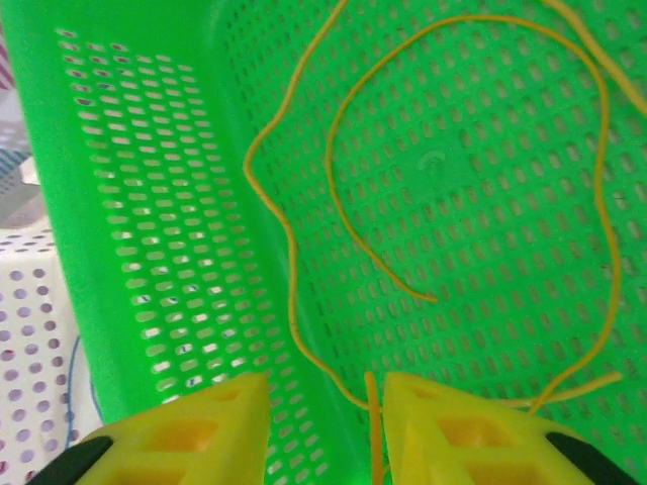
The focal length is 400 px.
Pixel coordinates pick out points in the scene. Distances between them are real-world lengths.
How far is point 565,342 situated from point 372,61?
0.146 metres

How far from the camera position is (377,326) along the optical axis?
0.193 metres

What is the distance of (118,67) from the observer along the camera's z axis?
18.5cm

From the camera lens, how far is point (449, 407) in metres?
0.072

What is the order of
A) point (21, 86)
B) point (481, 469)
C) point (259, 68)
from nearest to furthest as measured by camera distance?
point (481, 469)
point (21, 86)
point (259, 68)

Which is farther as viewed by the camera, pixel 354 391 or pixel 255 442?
pixel 354 391

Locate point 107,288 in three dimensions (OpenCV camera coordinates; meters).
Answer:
(-0.084, 0.018, 0.156)

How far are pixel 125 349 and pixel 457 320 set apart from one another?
13.8 cm

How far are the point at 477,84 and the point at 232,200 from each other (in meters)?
0.127

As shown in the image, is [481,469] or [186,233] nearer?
[481,469]

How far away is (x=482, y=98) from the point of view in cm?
16.2

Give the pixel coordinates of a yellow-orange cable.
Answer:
[330,173]

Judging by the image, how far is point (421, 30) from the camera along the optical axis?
171mm

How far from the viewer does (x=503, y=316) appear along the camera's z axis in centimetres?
16.4

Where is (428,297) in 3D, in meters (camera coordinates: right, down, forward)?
(0.049, 0.024, 0.178)

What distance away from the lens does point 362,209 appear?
0.193 m

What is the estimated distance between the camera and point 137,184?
0.176 meters

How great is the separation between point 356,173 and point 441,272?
0.062 metres
